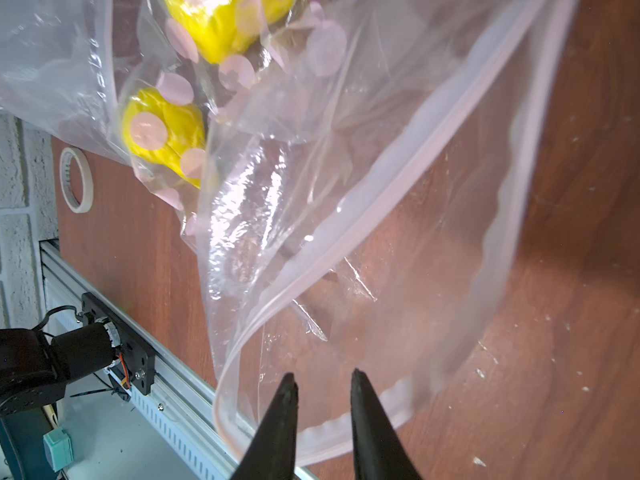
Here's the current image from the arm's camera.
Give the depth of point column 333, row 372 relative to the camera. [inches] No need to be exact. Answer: It's about 8 inches away.
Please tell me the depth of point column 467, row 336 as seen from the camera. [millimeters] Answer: 159 millimeters.
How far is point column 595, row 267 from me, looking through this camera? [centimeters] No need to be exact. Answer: It's roughly 12 centimeters from the lens.
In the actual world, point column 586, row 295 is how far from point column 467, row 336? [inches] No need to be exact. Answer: I'd say 2 inches.
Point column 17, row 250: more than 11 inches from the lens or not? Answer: yes
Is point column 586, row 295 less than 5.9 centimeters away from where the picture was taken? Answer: no
